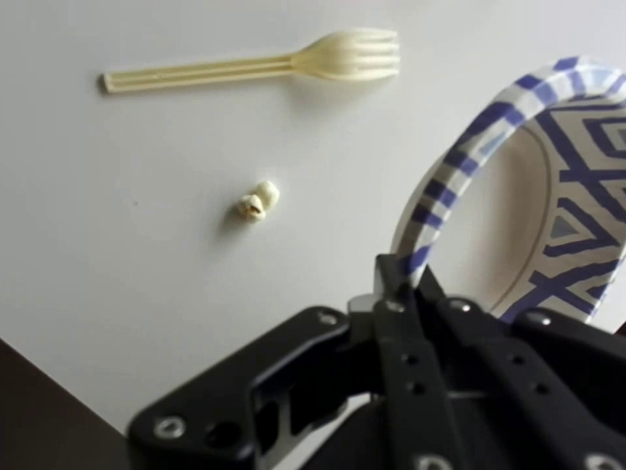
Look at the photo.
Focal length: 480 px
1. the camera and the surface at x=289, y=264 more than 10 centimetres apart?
Yes
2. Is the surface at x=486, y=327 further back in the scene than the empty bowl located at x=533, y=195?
No
